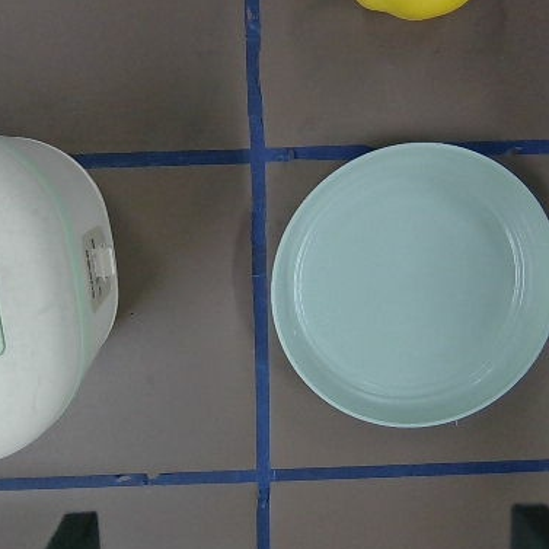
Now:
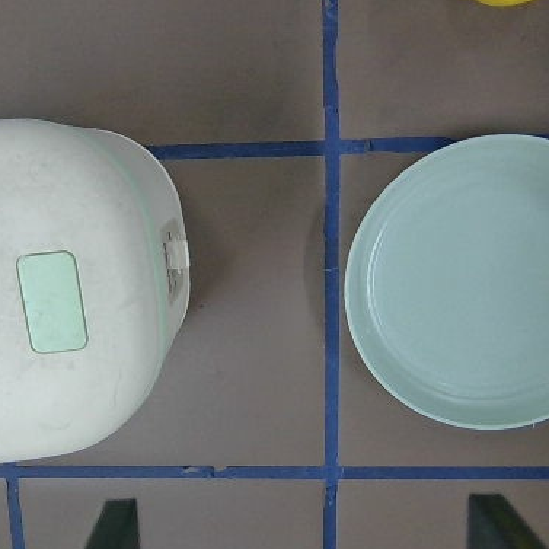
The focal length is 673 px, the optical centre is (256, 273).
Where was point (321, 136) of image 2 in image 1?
[246, 144]
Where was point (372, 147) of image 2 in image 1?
[296, 155]
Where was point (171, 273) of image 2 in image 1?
[94, 279]
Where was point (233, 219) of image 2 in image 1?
[162, 226]
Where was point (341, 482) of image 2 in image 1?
[273, 485]
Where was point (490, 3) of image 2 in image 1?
[403, 17]
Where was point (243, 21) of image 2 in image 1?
[168, 31]
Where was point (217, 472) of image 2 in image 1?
[150, 479]
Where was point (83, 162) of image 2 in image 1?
out of view
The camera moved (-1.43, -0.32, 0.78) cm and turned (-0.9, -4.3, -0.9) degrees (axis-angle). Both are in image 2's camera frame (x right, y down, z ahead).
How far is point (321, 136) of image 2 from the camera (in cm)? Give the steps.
In image 1: (246, 144)
Lens distortion: small
With the camera's turn undone = (246, 144) rotated by (0.9, 4.3, 0.9) degrees = (299, 133)
Shift in x = 299 − 321 = -22 px
Pixels from centre = 299 − 256 = 43 px
Depth = (focal length × move right − pixels from centre × move ahead) / shift = (673 × (-1.43) − 43 × 0.78) / (-22) = (-962.39 − 33.54) / (-22) = -995.93 / (-22) = 45.3 cm
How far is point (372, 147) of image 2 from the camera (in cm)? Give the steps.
In image 1: (296, 155)
Lens distortion: small
With the camera's turn undone = (296, 155) rotated by (0.9, 4.3, 0.9) degrees = (349, 144)
Shift in x = 349 − 372 = -23 px
Pixels from centre = 349 − 256 = 93 px
Depth = (focal length × move right − pixels from centre × move ahead) / shift = (673 × (-1.43) − 93 × 0.78) / (-23) = (-962.39 − 72.54) / (-23) = -1034.93 / (-23) = 45.0 cm
